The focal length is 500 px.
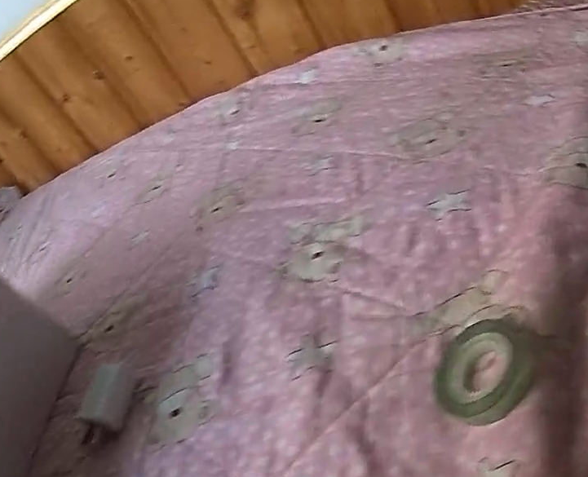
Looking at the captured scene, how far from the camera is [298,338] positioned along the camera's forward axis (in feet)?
0.920

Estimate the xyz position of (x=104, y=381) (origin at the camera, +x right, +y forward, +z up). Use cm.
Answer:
(-12.5, 30.3, -8.9)

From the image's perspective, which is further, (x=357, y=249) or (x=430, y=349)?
(x=357, y=249)

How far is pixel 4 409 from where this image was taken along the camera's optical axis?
0.986 feet

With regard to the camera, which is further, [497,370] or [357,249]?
[357,249]

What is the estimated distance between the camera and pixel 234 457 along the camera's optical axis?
0.794ft

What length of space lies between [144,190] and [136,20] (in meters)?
0.229

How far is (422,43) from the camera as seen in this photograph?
1.578 feet

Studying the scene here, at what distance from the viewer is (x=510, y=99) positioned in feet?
1.207

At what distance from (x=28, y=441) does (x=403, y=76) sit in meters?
0.452

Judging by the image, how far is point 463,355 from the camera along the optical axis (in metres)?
0.225

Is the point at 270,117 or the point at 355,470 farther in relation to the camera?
the point at 270,117

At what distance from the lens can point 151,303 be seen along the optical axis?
1.224 feet

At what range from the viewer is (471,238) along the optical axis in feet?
0.919

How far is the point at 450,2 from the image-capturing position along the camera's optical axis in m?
0.500

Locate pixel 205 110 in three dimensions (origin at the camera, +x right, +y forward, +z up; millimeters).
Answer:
(-107, 605, 163)

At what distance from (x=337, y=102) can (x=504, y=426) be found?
0.360m

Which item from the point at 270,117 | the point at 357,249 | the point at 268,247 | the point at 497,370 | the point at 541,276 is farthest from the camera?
the point at 270,117

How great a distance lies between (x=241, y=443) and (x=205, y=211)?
229 millimetres

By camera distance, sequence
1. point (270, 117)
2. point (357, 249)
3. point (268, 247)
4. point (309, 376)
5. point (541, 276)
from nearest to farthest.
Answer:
point (541, 276), point (309, 376), point (357, 249), point (268, 247), point (270, 117)

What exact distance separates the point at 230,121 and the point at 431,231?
0.319m

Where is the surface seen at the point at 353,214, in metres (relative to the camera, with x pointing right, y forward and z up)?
(0.040, 0.341, 0.017)

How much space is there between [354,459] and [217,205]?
266 mm
